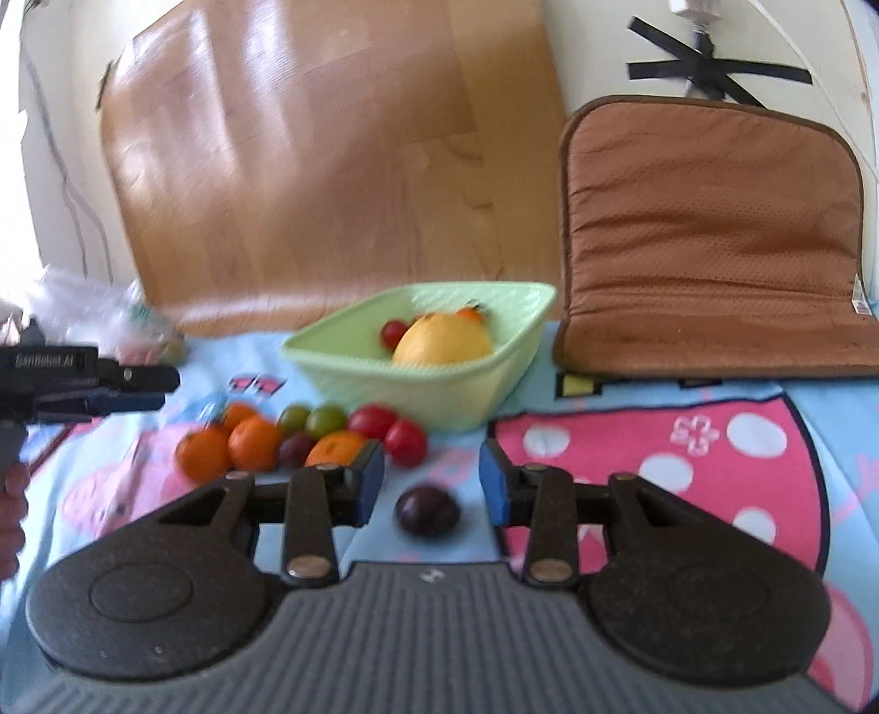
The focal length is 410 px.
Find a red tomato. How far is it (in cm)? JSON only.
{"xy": [404, 442], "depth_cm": 22.3}
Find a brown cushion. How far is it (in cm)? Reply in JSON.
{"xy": [712, 224], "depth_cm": 32.4}
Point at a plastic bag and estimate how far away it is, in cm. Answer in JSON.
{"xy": [108, 321], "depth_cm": 43.8}
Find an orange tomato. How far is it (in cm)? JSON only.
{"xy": [254, 442], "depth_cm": 23.4}
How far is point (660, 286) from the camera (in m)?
0.369
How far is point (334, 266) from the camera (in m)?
0.514
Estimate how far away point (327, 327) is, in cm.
34.3
